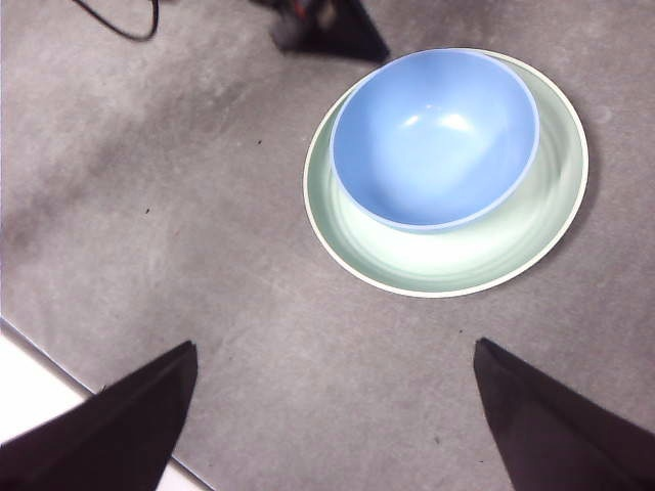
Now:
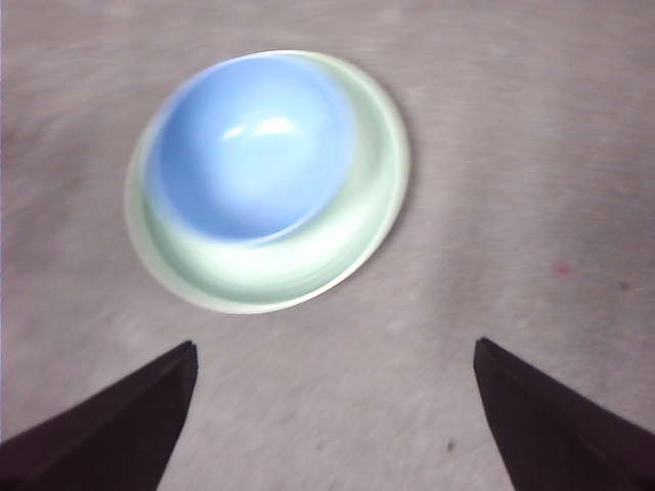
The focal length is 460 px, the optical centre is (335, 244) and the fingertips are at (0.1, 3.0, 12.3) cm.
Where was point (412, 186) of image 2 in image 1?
[584, 209]
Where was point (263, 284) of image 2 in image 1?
[411, 270]
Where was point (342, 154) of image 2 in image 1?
[521, 161]
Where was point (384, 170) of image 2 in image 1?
[561, 185]
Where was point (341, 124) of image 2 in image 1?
[530, 132]
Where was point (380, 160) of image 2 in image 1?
[558, 174]
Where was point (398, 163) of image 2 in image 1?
[579, 180]
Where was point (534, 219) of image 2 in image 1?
out of view
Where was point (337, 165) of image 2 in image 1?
[513, 171]
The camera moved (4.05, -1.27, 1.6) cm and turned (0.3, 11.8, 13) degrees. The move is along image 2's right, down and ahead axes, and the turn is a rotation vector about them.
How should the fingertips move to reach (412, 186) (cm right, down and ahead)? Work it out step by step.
In image 1: (584, 209)
Lens distortion: small
With the camera's turn undone = (584, 209) rotated by (-0.3, -11.8, -13) degrees = (461, 174)
Shift in x = 461 - 412 = 49 px
Pixels from centre = 461 - 335 = 126 px
Depth = (focal length * move right - pixels from centre * move ahead) / shift = (460 * 4.05 - 126 * 1.6) / 49 = (1863 - 201.6) / 49 = 1661.4 / 49 = 33.9 cm
Right of the camera = (x - centre x) * depth / focal length = (412 - 335) * 33.9 / 460 = 5.7 cm
Down from the camera = (y - centre y) * depth / focal length = (186 - 244) * 33.9 / 460 = -4.3 cm
Offset = (right, down, depth) - fingertips = (5.7, -4.3, 33.9) - (0.1, 3.0, 12.3) = (5.6, -7.3, 21.6) cm
Between the fingers? no
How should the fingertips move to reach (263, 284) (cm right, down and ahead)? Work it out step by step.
In image 1: (411, 270)
Lens distortion: small
With the camera's turn undone = (411, 270) rotated by (-0.3, -11.8, -13) degrees = (320, 265)
Shift in x = 320 - 263 = 57 px
Pixels from centre = 320 - 335 = -15 px
Depth = (focal length * move right - pixels from centre * move ahead) / shift = (460 * 4.05 - (-15) * 1.6) / 57 = (1863 - (-24)) / 57 = 1887 / 57 = 33.1 cm
Right of the camera = (x - centre x) * depth / focal length = (263 - 335) * 33.1 / 460 = -5.2 cm
Down from the camera = (y - centre y) * depth / focal length = (284 - 244) * 33.1 / 460 = 2.9 cm
Offset = (right, down, depth) - fingertips = (-5.2, 2.9, 33.1) - (0.1, 3.0, 12.3) = (-5.3, -0.1, 20.8) cm
Between the fingers? no
